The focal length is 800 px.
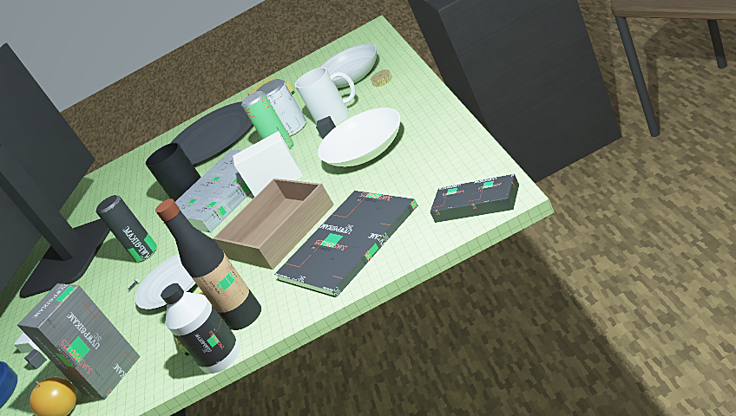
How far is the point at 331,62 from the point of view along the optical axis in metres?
1.868

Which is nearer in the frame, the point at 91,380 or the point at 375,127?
the point at 91,380

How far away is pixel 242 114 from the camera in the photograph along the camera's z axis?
1922 mm

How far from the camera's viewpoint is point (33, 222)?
1646 mm

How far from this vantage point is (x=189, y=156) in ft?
6.147

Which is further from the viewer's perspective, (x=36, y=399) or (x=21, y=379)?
(x=21, y=379)

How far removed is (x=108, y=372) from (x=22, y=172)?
0.582 m

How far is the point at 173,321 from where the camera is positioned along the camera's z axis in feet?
3.709

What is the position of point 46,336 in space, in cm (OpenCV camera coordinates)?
(-47.2, 18.9, 117.2)

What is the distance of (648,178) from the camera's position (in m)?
2.348

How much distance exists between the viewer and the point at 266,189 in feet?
4.820

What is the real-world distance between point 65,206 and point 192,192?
52.7 centimetres

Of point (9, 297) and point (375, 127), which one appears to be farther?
point (9, 297)

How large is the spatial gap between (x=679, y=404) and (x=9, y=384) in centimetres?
133.9

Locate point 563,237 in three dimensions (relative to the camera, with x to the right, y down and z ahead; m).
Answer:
(0.567, 0.084, 2.311)

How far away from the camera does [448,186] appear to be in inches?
49.19

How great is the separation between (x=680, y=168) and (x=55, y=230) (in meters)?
1.700

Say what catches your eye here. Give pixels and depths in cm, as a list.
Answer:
- gear (381, 78): 171.1 cm
- box (475, 198): 119.1 cm
- bottle (211, 269): 117.4 cm
- cube (325, 126): 162.3 cm
